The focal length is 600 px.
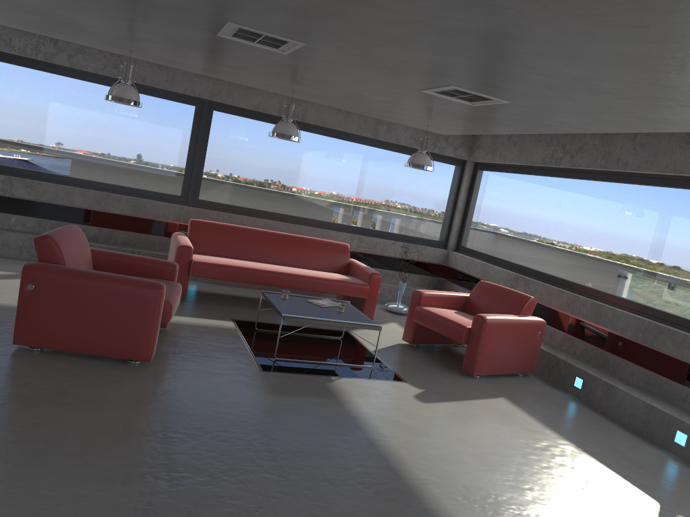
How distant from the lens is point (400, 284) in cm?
877

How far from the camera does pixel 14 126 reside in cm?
758

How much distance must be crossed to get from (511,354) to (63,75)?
6.47 m

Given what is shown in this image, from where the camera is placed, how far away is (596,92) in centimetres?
399

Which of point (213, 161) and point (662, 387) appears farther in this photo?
point (213, 161)

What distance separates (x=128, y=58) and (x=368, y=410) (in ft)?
18.7

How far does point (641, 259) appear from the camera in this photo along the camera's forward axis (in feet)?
21.3

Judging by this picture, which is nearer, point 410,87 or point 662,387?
point 410,87

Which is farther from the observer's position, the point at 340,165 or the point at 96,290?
the point at 340,165

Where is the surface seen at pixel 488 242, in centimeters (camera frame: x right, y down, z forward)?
(220, -25, 918)

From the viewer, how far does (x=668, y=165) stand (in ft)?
20.0

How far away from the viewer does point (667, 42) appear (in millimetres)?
2739

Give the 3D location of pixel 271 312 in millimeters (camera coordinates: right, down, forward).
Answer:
(-904, 656, 7321)

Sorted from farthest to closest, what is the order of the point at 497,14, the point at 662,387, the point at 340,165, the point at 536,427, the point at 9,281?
the point at 340,165
the point at 9,281
the point at 662,387
the point at 536,427
the point at 497,14

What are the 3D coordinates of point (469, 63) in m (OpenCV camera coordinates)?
(0.81, -1.27, 3.90)

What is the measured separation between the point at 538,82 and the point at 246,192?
543 centimetres

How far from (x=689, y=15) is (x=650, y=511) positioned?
10.3ft

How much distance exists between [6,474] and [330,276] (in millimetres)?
4966

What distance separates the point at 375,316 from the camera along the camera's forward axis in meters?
8.29

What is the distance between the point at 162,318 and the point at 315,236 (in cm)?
439

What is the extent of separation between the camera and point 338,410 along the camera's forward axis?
4.62 m

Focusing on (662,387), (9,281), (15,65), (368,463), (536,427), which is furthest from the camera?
(15,65)

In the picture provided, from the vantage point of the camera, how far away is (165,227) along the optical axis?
8.29 metres
